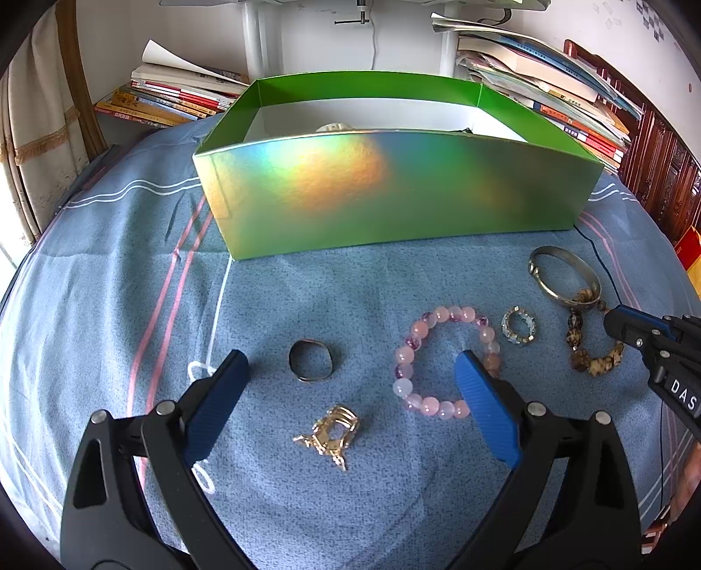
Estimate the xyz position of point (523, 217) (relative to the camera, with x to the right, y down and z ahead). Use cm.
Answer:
(12.3, -4.3, 16.0)

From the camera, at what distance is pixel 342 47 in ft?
1.245

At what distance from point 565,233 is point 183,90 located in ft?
1.758

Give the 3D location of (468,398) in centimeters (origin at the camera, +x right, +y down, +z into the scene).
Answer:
(4.7, 4.8, 9.3)

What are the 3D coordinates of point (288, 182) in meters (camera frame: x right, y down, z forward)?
(-0.029, -0.045, 0.119)

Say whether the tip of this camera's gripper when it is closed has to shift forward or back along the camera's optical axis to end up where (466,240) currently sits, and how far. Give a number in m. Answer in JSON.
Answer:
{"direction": "forward", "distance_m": 0.036}

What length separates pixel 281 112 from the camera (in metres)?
0.253

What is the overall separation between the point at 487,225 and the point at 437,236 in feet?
0.124

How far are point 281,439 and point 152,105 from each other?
51.5 centimetres

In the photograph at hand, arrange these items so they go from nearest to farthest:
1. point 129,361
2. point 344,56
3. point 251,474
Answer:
point 251,474 < point 129,361 < point 344,56

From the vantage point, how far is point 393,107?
26.7 centimetres

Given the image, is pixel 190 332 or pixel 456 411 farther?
pixel 190 332

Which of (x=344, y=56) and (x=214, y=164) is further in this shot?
(x=344, y=56)

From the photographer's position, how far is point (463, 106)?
269mm

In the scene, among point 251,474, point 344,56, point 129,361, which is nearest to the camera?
point 251,474

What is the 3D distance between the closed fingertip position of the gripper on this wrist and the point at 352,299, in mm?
25

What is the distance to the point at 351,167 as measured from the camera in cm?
11.8

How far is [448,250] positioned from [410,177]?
58mm

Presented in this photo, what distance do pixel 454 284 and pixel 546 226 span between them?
0.110m

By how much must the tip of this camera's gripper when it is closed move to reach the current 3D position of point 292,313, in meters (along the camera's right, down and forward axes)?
(-0.029, -0.017, 0.004)

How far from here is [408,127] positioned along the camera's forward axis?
28.7cm

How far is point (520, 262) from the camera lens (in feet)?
0.515

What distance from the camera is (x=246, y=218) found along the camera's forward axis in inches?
5.15

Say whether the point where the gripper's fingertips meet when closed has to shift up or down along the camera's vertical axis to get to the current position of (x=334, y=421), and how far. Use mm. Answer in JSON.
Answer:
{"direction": "down", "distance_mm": 24}

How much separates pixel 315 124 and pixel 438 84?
15.6cm

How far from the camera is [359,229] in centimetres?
15.1

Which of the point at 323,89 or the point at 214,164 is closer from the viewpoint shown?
the point at 214,164
